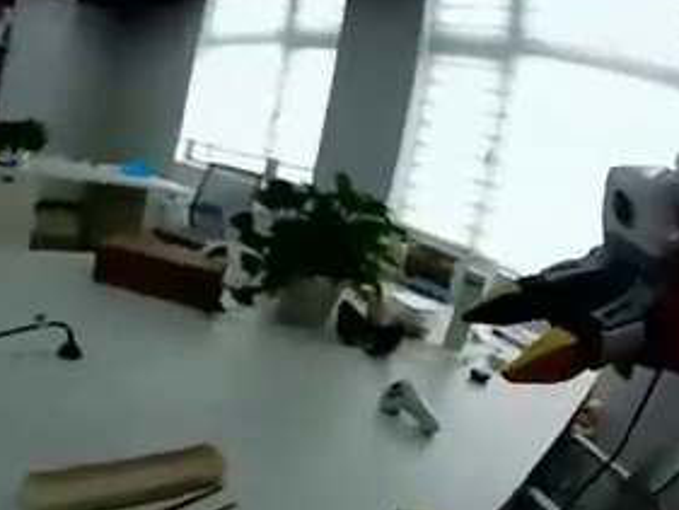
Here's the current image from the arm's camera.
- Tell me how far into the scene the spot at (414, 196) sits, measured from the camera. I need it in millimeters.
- Around 3222 mm.
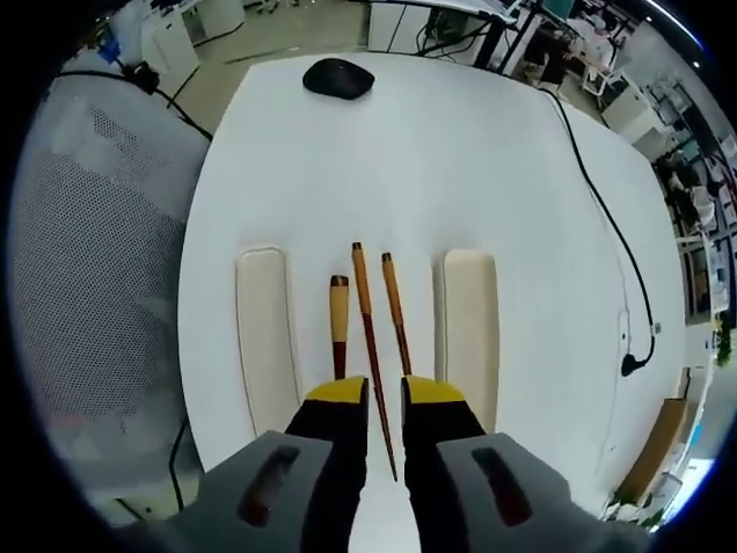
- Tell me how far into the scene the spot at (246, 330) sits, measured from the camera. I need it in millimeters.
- Around 202 mm.
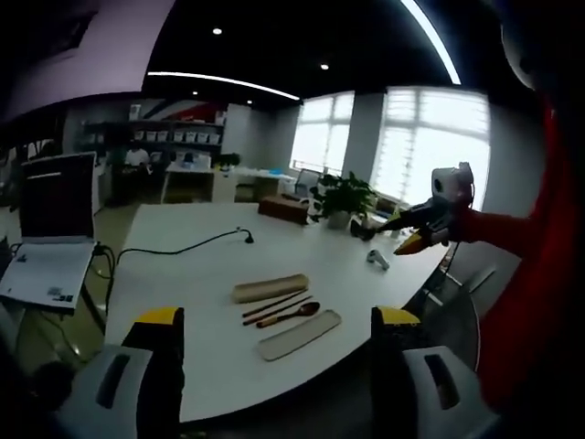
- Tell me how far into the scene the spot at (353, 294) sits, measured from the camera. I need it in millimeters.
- Around 588 mm.
